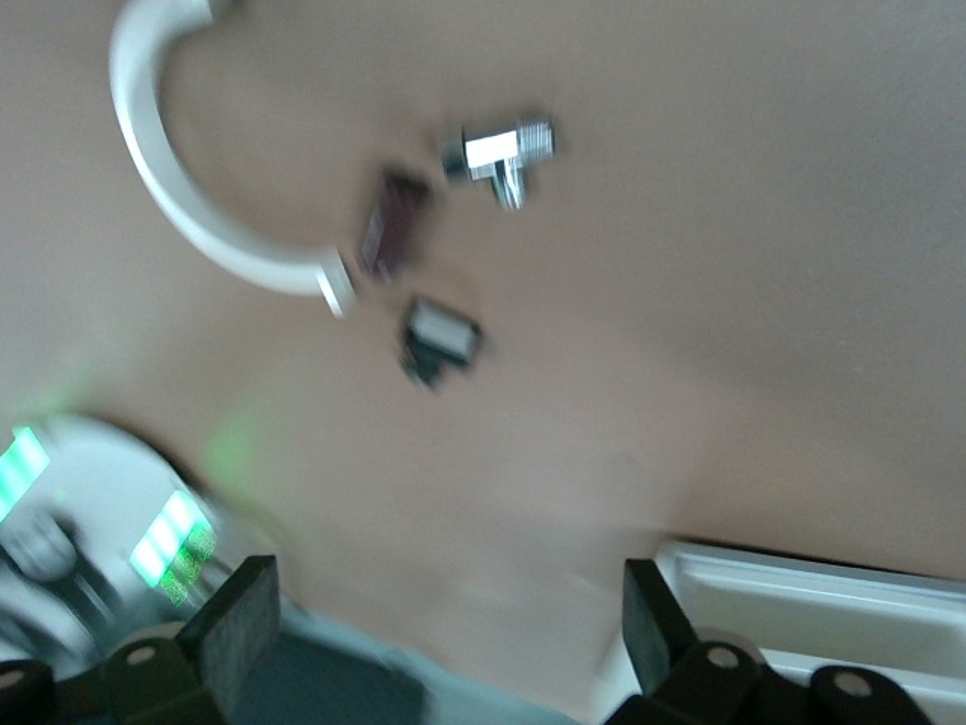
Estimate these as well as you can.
1. How far does the white arc clamp sit from the gripper fingertips in inches?
11.9 inches
